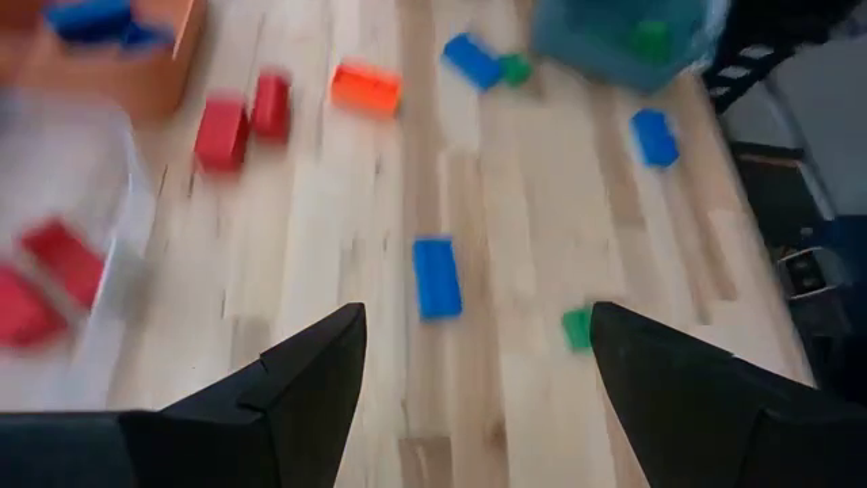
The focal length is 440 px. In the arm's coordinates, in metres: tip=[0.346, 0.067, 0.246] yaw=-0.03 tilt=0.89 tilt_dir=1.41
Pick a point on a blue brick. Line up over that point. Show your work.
Blue brick: pixel (436, 277)
Spot straight below the gripper: (399, 441)
Offset right in the image ≈ 0.022 m
Offset up in the image ≈ 0.121 m
Image right, in the arm's axes = (cos(yaw), sin(yaw)) = (cos(-0.03), sin(-0.03)) = (1.000, -0.030)
Image up, in the arm's axes = (-sin(yaw), cos(yaw)) = (0.030, 1.000)
Move = offset right * image right + offset up * image up = 0.022 * (1.000, -0.030) + 0.121 * (0.030, 1.000) = (0.026, 0.120) m
Target = tip + move = (0.346, 0.067) + (0.026, 0.120) = (0.372, 0.187) m
Distance to move = sqrt(0.026^2 + 0.120^2) = 0.123 m
Already lined up (within 0.02 m)? 0.123 >= 0.02, so no
